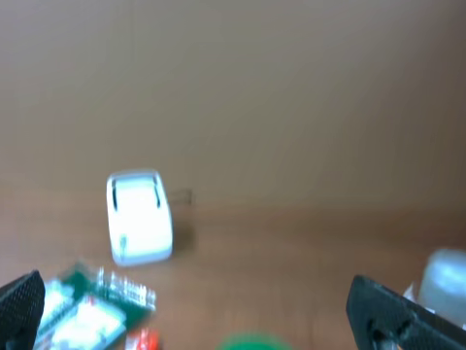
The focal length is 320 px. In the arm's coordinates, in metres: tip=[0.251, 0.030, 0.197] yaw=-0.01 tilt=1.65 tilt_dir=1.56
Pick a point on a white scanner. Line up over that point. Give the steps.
White scanner: pixel (139, 213)
Spot straight below the gripper: below the image
Offset right in the image ≈ -0.085 m
Offset up in the image ≈ 0.334 m
Image right, in the arm's axes = (cos(yaw), sin(yaw)) = (cos(-0.01), sin(-0.01)) = (1.000, -0.010)
Image up, in the arm's axes = (-sin(yaw), cos(yaw)) = (0.010, 1.000)
Move = offset right * image right + offset up * image up = -0.085 * (1.000, -0.010) + 0.334 * (0.010, 1.000) = (-0.082, 0.335) m
New position = tip + move = (0.251, 0.030) + (-0.082, 0.335) = (0.169, 0.365) m
Length of the move = sqrt((-0.082)^2 + 0.335^2) = 0.345 m
Lined up before the move (within 0.02 m)? 0.345 >= 0.02, so no
